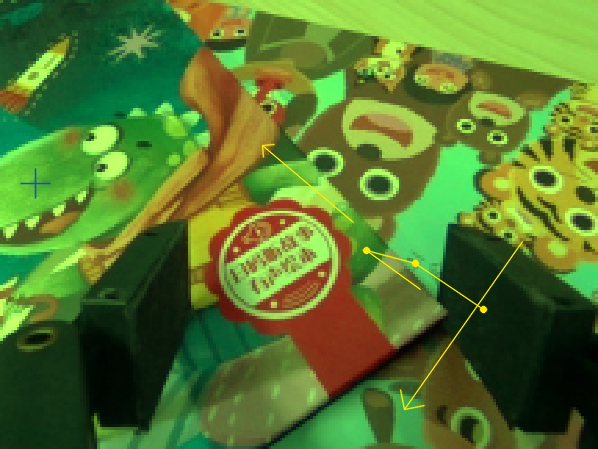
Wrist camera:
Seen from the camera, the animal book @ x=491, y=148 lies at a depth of 13.2cm.
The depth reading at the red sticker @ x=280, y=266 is 11.2cm.
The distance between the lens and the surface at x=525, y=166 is 12.8cm.
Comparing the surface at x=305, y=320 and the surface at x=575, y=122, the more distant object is the surface at x=575, y=122.
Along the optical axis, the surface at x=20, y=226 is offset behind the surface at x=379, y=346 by 2.3cm.
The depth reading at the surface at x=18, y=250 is 11.9cm.
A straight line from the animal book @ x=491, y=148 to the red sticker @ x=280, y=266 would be 7.3cm long.
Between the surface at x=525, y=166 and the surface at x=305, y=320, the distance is 7.8cm.
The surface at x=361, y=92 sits 14.9cm from the camera.
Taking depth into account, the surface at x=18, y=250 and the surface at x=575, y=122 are 16.9cm apart.
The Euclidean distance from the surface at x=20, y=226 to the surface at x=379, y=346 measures 10.7cm.
